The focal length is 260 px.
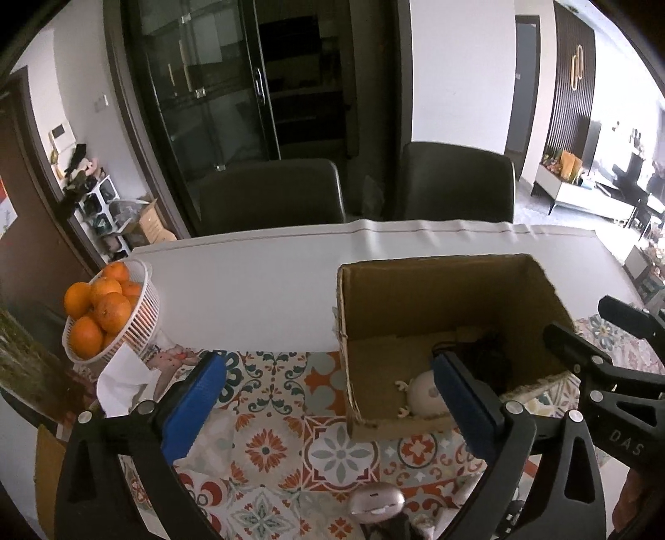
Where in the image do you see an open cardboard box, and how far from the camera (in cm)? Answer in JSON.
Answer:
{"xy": [416, 291], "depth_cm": 27.0}

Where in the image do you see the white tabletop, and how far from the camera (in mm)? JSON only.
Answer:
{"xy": [258, 291], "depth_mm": 439}

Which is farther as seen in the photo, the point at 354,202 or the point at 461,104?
the point at 354,202

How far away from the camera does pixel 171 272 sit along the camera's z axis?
0.50m

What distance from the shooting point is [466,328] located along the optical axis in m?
0.33

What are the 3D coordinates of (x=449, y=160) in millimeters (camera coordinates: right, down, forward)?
(340, -347, 608)

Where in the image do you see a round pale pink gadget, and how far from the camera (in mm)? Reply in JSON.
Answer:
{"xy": [424, 395], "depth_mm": 259}

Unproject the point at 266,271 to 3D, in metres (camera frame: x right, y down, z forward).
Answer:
(-0.119, -0.022, 0.471)

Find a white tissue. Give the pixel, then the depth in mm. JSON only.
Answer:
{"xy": [125, 380], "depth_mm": 212}

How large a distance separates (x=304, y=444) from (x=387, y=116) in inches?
60.02

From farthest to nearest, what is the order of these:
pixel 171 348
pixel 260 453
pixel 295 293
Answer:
1. pixel 295 293
2. pixel 171 348
3. pixel 260 453

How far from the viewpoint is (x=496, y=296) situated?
0.28m

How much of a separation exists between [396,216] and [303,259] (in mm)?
395

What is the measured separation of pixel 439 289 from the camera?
0.880ft

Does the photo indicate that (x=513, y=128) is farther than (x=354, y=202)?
Yes

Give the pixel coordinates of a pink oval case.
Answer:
(376, 503)

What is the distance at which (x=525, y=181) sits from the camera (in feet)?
6.80

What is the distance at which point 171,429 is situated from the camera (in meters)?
0.06

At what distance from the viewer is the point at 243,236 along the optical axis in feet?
1.81

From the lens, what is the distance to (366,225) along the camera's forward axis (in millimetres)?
527

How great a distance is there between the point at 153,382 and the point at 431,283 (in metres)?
0.36

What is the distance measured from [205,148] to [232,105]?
319 mm
